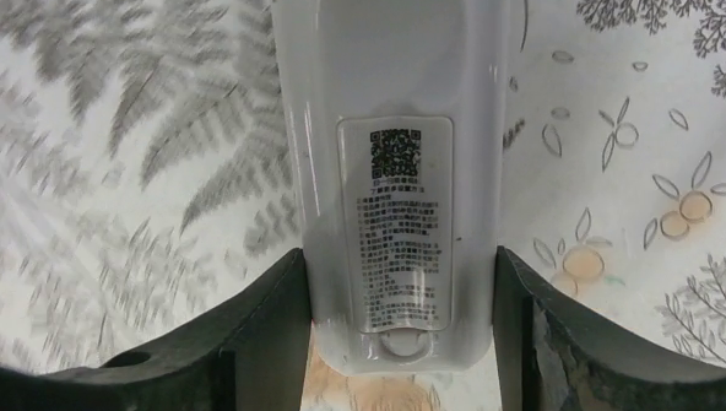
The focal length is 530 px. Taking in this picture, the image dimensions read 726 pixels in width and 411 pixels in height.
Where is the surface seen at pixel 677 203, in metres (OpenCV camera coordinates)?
(0.093, -0.001, 0.150)

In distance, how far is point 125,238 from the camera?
0.580 feet

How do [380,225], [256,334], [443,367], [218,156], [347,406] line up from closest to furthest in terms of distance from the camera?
[256,334]
[380,225]
[443,367]
[218,156]
[347,406]

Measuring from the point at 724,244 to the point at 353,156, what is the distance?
0.121 m

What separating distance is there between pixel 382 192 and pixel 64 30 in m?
0.109

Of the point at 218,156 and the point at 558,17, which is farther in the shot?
the point at 218,156

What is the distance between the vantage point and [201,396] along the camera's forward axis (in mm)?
70

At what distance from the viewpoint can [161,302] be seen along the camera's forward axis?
0.603ft

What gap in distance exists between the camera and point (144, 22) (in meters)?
0.152

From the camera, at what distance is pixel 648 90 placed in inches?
5.52

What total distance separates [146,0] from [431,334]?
4.68 inches

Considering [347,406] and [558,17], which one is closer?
[558,17]

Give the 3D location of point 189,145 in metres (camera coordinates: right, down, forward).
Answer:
(-0.052, -0.018, 0.163)

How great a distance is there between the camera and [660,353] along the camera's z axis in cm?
7.4

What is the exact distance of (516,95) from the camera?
0.478ft

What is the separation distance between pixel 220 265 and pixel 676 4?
154mm

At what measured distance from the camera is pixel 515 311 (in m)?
0.112

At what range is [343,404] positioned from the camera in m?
0.189

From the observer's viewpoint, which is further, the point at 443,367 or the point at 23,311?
the point at 23,311

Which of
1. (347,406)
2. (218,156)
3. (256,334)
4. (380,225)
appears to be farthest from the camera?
(347,406)

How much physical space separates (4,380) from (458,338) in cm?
10.8

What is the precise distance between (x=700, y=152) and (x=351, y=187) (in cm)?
10.4

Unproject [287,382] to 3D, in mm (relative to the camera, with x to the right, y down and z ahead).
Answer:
(-16, 37, 114)
